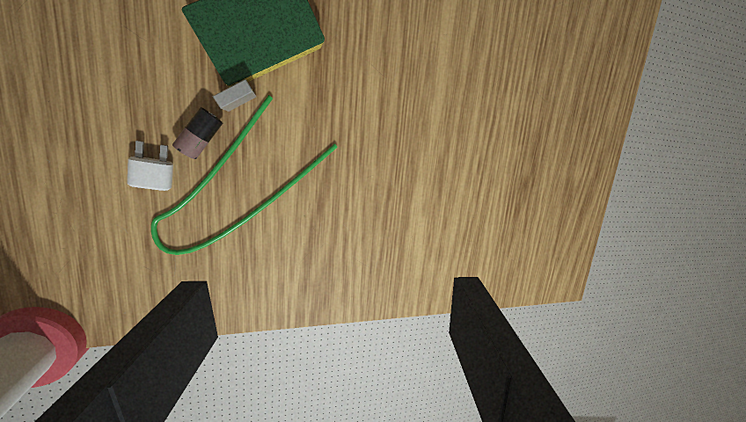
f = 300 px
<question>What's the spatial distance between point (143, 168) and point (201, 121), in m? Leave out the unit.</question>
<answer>0.08</answer>
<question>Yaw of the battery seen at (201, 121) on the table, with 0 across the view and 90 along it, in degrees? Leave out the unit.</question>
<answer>51</answer>
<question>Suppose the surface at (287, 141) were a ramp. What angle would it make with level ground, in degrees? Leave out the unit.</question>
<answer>0</answer>
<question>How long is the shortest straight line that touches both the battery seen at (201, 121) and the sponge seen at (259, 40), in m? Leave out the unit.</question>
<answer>0.03</answer>
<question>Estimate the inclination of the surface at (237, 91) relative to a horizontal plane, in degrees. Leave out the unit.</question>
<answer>0</answer>
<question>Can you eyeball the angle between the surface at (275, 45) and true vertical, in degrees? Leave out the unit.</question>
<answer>90</answer>
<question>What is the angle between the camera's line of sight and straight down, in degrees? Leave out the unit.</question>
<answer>22</answer>
